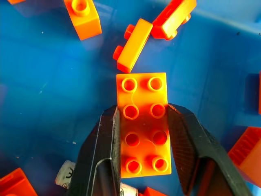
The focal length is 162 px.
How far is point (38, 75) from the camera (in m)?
0.105
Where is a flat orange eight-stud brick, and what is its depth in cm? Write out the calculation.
Position in the image: (143, 130)
Edge pixels: (141, 73), (146, 176)
Size in pixels = √((146 − 141)² + (176 − 73)²) = 103 px
Physical size ≈ 5.9 cm
Depth = focal length × physical size / size in pixels = 162 × 5.9 / 103 = 9.3 cm
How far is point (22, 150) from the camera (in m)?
0.100
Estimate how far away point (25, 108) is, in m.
0.102
